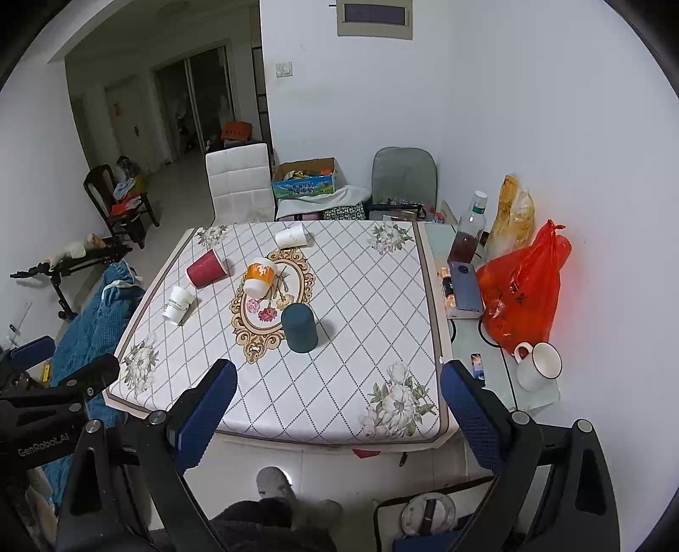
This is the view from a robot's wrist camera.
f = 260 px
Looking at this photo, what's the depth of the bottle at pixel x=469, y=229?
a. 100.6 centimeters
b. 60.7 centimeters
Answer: b
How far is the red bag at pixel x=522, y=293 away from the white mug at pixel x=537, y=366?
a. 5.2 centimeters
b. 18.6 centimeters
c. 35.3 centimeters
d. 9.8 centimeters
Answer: b
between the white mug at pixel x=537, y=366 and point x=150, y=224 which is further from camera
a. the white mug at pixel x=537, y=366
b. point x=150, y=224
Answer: b
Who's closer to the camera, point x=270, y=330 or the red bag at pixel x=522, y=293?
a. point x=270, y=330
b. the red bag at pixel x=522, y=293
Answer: b
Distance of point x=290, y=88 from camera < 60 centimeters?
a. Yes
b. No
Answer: b
